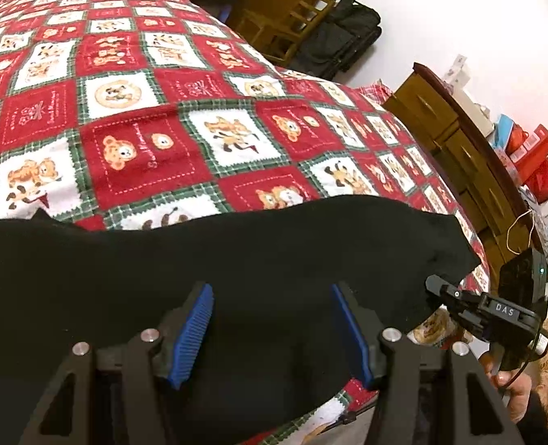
the black pants @ (x=204, y=270) distance from the surface at (x=282, y=203) - 3.9 inches
